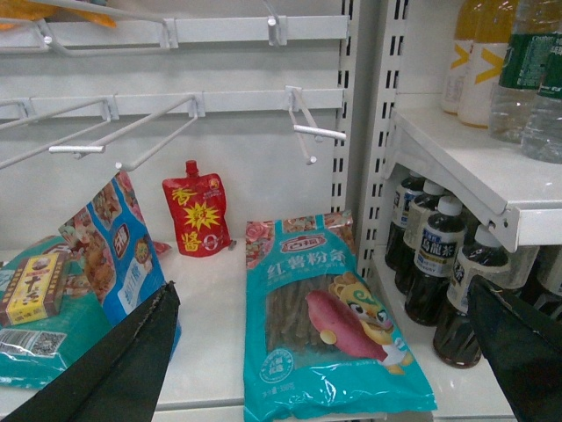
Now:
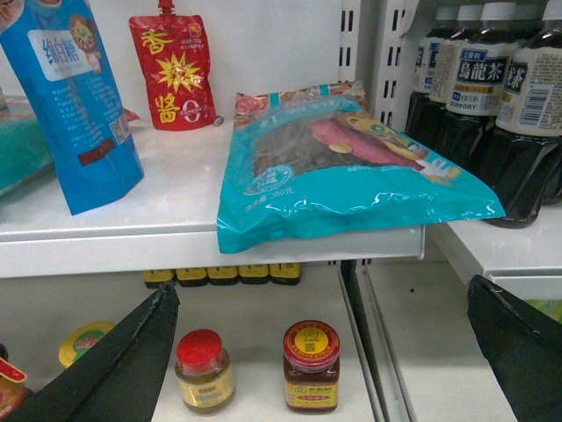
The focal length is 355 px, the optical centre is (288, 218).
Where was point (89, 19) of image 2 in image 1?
[144, 235]
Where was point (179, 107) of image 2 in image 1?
[201, 241]
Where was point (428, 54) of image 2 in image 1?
[403, 200]
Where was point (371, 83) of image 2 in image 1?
[359, 205]
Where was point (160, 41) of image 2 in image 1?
[186, 194]
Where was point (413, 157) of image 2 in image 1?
[380, 341]
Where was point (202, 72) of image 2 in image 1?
[219, 212]
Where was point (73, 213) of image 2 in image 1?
hidden
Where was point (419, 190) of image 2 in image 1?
[380, 387]
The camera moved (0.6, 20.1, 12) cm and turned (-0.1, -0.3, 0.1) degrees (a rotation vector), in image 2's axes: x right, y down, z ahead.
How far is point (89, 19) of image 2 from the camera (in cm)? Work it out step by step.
In image 1: (144, 235)
Lens distortion: small
Without the rotation = (144, 235) rotated by (0.1, 0.3, -0.1) degrees = (146, 235)
Shift in y = 235 − 19 = 216 px
Pixels from centre = 235 − 218 = 17 px
Depth = (focal length × move down − pixels from centre × move ahead) ÷ shift = (355 × 20.1 − 17 × 12) ÷ 216 = (7135.5 − 204) ÷ 216 = 6931.5 ÷ 216 = 32.1 cm
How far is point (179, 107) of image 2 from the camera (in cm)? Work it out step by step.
In image 1: (201, 241)
Lens distortion: small
Without the rotation = (201, 241) rotated by (0.1, 0.3, -0.1) degrees = (203, 240)
Shift in y = 240 − 107 = 133 px
Pixels from centre = 240 − 218 = 22 px
Depth = (focal length × move down − pixels from centre × move ahead) ÷ shift = (355 × 20.1 − 22 × 12) ÷ 133 = (7135.5 − 264) ÷ 133 = 6871.5 ÷ 133 = 51.7 cm
